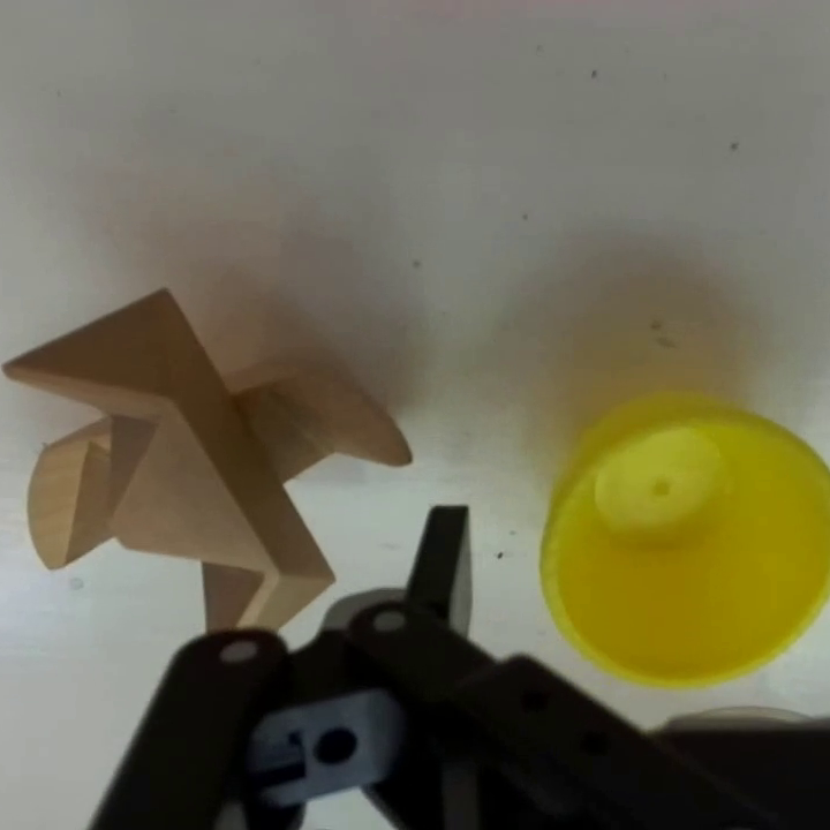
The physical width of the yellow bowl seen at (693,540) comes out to 5.7 centimeters.
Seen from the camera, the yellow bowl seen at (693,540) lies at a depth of 18.7 centimeters.
